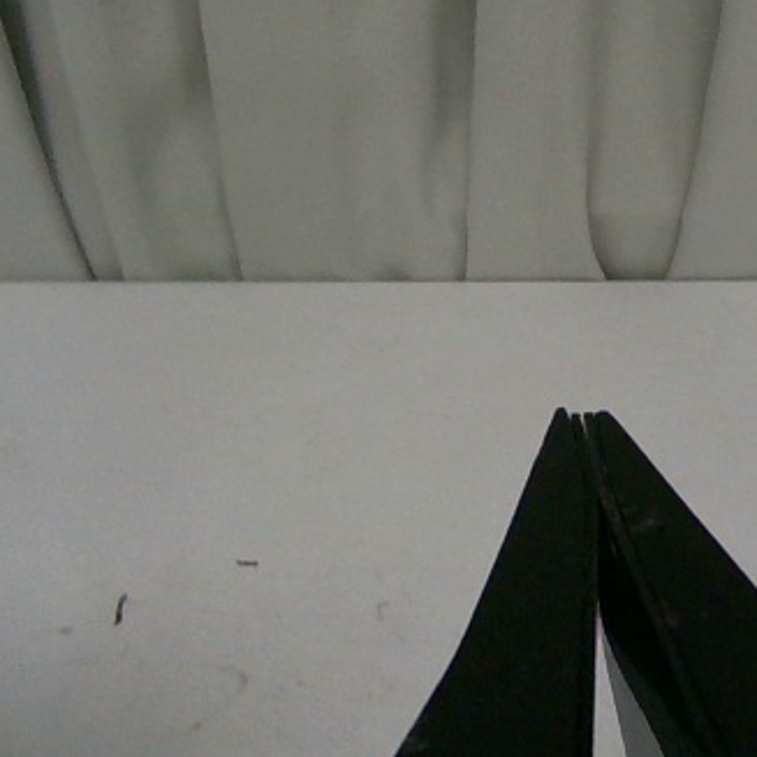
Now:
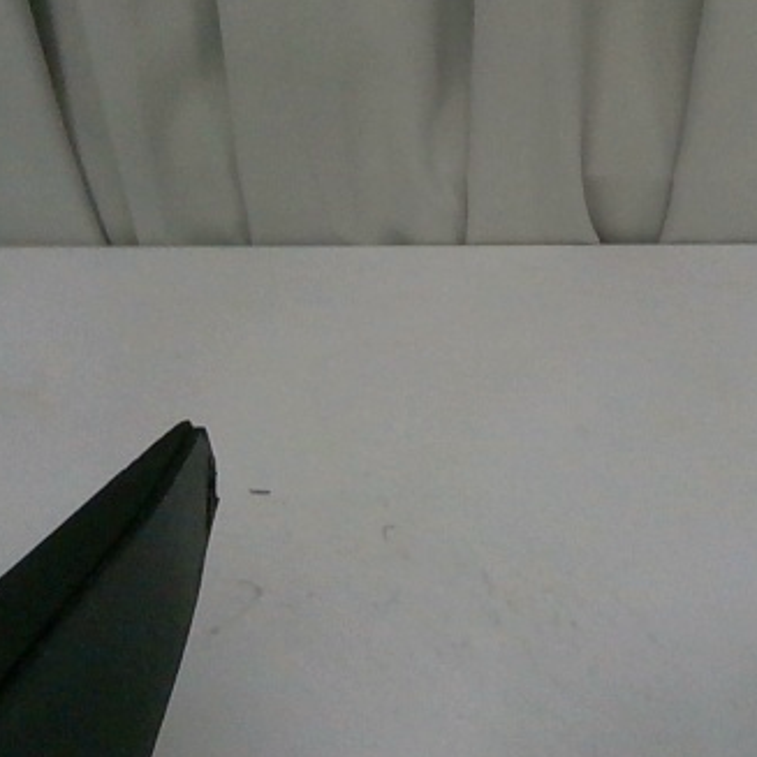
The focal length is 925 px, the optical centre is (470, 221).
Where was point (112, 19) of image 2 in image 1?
[91, 49]
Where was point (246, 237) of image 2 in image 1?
[236, 273]
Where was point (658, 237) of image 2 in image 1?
[666, 273]
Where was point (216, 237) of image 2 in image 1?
[204, 271]
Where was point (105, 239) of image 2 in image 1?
[88, 274]
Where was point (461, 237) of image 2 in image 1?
[461, 273]
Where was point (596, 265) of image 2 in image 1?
[602, 303]
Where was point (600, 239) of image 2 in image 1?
[606, 276]
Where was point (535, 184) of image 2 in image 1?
[539, 219]
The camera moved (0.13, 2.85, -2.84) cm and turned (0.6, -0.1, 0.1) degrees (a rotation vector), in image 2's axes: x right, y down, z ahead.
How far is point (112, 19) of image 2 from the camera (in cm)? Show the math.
Match in image 1: (91, 49)
Lens distortion: small
Without the rotation = (91, 49) rotated by (-0.6, 0.1, -0.1) degrees = (93, 60)
Disparity in y = 60 - 19 = 41 px
Pixels from centre = 60 - 221 = -161 px
Depth = (focal length * move down - pixels from centre * move ahead) / disparity = (925 * 2.85 - (-161) * (-2.84)) / 41 = (2636.25 - 457.24) / 41 = 2179.01 / 41 = 53.1 cm
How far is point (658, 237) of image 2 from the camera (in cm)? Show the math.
Match in image 1: (666, 273)
Lens distortion: small
Without the rotation = (666, 273) rotated by (-0.6, 0.1, -0.1) degrees = (668, 282)
Disparity in y = 282 - 237 = 45 px
Pixels from centre = 282 - 221 = 61 px
Depth = (focal length * move down - pixels from centre * move ahead) / disparity = (925 * 2.85 - 61 * (-2.84)) / 45 = (2636.25 - (-173.24)) / 45 = 2809.49 / 45 = 62.4 cm
